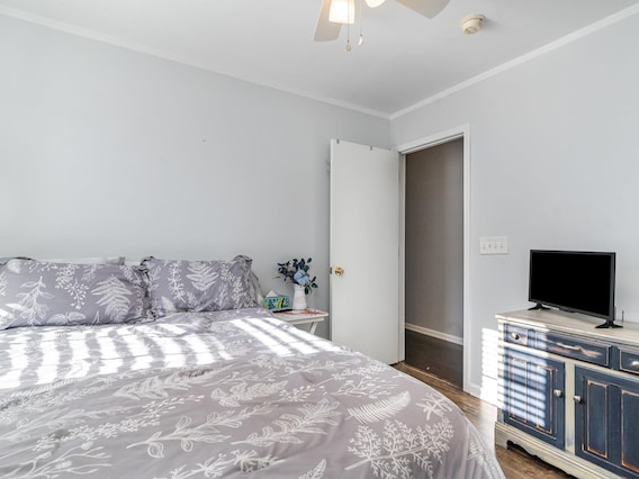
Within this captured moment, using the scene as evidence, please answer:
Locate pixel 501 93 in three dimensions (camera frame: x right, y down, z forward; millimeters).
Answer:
(1399, -1120, 2693)

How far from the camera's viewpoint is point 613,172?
2059mm

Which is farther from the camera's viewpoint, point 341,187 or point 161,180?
point 341,187

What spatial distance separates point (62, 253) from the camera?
7.71 ft

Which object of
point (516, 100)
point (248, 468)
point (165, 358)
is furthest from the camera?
point (516, 100)

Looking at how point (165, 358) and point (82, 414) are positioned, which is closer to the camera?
point (82, 414)

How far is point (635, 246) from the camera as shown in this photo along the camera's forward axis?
1956 mm

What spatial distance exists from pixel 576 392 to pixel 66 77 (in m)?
3.51

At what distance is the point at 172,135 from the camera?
2.70 m

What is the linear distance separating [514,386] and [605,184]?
1.33 metres

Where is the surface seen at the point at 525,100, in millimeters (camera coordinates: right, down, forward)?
(1496, -1006, 2529)

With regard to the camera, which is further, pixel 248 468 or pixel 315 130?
pixel 315 130

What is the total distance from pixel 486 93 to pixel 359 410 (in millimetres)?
2740

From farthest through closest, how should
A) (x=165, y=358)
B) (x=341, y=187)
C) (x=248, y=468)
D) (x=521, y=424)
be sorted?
(x=341, y=187)
(x=521, y=424)
(x=165, y=358)
(x=248, y=468)

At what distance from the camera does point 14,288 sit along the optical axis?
6.11 feet

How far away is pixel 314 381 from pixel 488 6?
2.24 m

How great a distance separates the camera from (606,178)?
2091mm

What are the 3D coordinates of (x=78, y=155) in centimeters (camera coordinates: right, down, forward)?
(-157, -55, 240)

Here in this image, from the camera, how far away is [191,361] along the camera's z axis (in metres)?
1.35

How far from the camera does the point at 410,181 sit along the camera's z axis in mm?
5020

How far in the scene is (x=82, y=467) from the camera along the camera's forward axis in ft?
2.30

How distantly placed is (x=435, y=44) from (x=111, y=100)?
225 centimetres

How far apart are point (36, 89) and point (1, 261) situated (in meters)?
1.09
